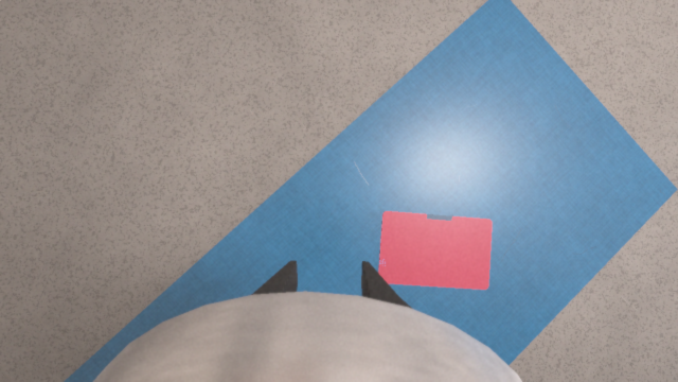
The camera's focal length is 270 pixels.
Query: sideways + vertical offset from gripper axis to the spot at pixel (598, 14)
Measure in cm. Return JSON. Positive means left and down.
Result: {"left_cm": -21.7, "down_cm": -13.0}
Query: Please say if the card is on the left or right of the tool. Return JSON.
Result: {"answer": "right"}
Query: Left or right of the claw is the spot at pixel (673, 90)? Return JSON.
Result: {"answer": "right"}
Query: Is the spot at pixel (459, 249) positioned less than 22 cm from the arm's fingertips? Return JSON.
Result: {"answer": true}
Query: Along the approach axis, how far is the card ahead of the jaws (cm)? Return JSON.
Result: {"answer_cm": 9.1}
